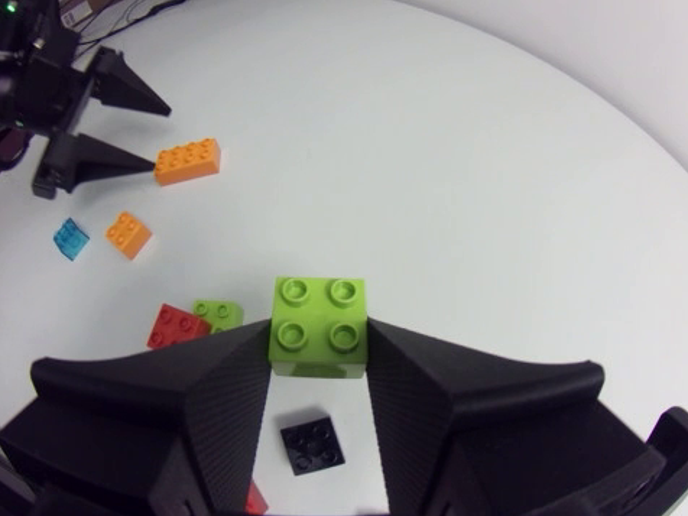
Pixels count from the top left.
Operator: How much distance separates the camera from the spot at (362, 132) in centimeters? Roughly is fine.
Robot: Roughly 31 cm.
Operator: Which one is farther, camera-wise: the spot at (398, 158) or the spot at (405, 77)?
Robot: I think the spot at (405, 77).
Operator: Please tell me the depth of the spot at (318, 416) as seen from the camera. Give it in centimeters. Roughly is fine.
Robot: 20 cm from the camera.
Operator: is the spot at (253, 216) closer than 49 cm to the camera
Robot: yes
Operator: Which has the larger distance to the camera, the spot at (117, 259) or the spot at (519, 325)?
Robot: The spot at (117, 259).
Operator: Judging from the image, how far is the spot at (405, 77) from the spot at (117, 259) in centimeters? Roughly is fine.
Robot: Straight line: 37 cm.
